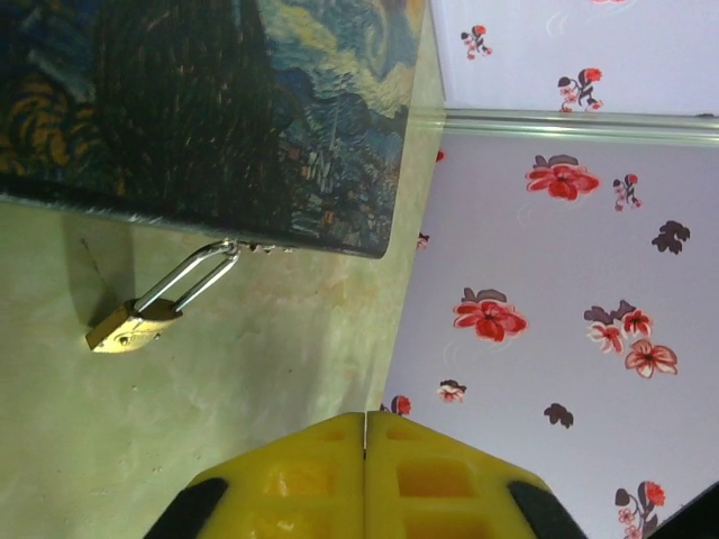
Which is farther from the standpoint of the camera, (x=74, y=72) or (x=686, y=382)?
(x=686, y=382)

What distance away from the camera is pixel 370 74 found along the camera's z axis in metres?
0.21

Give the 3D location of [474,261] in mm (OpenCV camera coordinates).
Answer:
(203, -14, 778)

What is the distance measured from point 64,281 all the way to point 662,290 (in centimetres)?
78.3

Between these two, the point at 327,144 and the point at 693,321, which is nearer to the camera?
the point at 327,144

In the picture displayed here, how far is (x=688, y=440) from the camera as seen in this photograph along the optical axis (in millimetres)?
623

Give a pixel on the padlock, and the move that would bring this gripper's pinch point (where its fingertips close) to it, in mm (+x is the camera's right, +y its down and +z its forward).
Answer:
(130, 328), offset (-95, -6, 84)

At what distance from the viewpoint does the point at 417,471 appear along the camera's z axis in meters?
0.07

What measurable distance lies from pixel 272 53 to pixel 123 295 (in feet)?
0.43

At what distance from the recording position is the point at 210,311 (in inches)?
10.18

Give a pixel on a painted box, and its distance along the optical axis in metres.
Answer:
(202,111), 0.109 metres

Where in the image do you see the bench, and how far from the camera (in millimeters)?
[225, 449], 295 millimeters

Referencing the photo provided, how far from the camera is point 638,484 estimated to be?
624 mm

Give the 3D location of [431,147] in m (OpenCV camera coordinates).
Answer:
(0.121, -0.203, 0.736)

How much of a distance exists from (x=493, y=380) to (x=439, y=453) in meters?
0.69

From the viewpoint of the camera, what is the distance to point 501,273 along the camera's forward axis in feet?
2.49

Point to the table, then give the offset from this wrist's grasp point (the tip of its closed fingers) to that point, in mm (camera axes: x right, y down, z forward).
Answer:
[112,449], offset (-117, 55, 110)

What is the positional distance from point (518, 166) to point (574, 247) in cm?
17.9

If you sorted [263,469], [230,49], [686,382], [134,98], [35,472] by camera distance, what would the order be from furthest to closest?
[686,382]
[35,472]
[230,49]
[134,98]
[263,469]

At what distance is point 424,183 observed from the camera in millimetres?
722

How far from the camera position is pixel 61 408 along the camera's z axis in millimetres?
178
